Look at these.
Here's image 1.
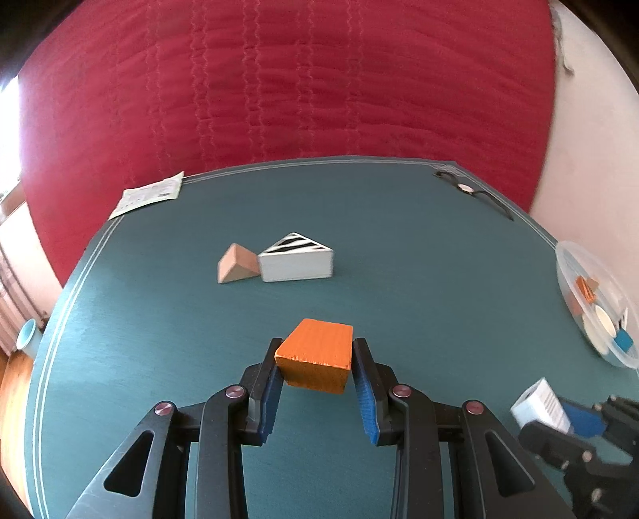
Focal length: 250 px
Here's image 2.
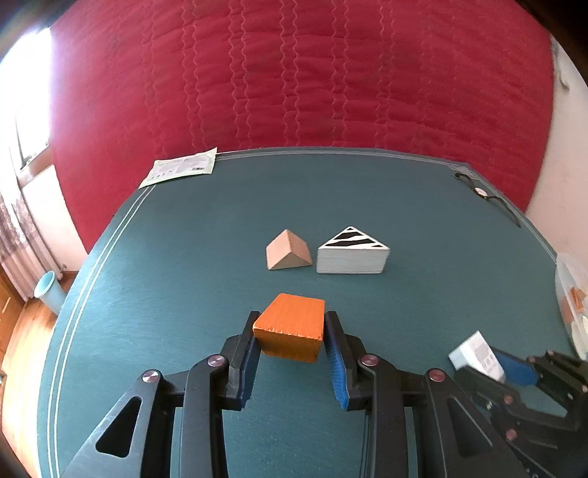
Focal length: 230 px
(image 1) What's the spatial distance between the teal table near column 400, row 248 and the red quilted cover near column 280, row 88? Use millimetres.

~385 mm.

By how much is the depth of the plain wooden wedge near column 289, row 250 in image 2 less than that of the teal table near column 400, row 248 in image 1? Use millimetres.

63 mm.

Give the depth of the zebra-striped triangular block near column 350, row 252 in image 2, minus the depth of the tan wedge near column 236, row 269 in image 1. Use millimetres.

-26 mm.

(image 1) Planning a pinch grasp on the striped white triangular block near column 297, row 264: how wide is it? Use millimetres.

~41 mm.

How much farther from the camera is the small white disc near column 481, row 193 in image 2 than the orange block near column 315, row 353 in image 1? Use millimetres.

225 mm.

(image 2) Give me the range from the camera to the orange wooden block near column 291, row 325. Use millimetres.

~95 mm.

